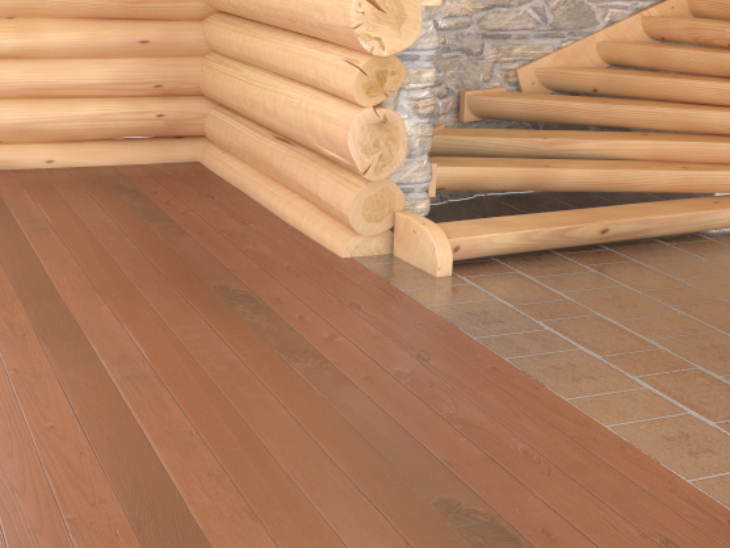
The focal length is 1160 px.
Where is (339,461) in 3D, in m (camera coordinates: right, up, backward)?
(-0.09, -0.69, -4.24)

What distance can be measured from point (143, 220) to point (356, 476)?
12.9 feet

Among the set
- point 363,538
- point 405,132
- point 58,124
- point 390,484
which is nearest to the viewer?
point 363,538

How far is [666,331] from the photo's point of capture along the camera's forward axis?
5777 mm

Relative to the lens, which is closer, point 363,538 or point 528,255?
point 363,538

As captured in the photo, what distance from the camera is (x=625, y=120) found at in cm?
813

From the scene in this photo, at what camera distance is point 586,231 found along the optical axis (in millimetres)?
7098

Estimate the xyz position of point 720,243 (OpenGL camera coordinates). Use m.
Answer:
(2.31, 0.20, -7.52)

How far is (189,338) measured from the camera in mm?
5474

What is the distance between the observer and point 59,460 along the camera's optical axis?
419 centimetres

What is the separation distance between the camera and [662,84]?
8221 millimetres

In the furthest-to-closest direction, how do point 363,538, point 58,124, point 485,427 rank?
point 58,124 > point 485,427 > point 363,538

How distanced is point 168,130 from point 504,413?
544cm

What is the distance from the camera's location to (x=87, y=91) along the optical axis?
9.13 metres

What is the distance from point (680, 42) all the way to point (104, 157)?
177 inches

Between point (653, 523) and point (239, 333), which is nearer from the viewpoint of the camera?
point (653, 523)

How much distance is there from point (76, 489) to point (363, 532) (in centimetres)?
101

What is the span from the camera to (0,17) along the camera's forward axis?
878 cm

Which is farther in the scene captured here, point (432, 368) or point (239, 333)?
point (239, 333)

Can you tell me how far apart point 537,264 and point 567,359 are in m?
1.61

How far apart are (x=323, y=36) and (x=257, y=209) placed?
4.72ft

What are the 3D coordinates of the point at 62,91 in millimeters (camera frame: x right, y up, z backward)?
(-2306, 1386, -9054)

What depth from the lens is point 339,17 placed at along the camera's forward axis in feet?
21.7
